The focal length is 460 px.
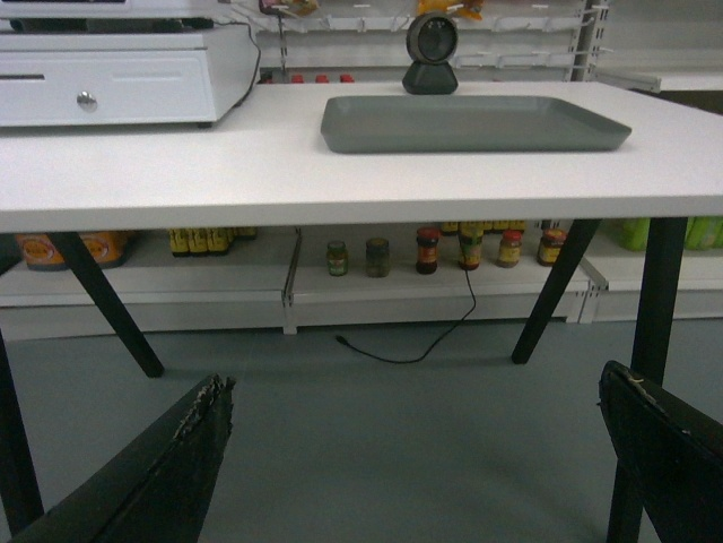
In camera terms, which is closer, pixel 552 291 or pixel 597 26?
pixel 552 291

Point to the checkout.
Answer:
(168,171)

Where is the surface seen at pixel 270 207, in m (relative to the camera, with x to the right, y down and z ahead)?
(-0.083, -0.061, 0.381)

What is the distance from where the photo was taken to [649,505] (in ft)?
0.284

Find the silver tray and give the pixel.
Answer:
[475, 122]

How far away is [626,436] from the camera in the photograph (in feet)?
0.300

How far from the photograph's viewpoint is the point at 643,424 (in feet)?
0.281

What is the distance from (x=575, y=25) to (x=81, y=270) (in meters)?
1.491

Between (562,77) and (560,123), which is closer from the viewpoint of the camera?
(560,123)

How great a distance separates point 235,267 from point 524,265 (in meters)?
0.917

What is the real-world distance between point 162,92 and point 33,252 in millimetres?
1147

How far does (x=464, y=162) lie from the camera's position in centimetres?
48.3

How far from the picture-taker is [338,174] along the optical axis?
447 mm

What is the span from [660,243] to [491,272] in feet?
2.476

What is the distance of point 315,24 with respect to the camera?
1312mm

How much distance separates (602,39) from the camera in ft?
4.601

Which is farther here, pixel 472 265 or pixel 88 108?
pixel 472 265

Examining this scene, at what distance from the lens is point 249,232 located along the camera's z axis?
5.294 ft

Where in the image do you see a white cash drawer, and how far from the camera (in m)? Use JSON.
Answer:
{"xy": [114, 85], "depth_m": 0.543}

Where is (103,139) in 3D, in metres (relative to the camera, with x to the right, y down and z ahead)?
(-0.325, -0.172, 0.554)
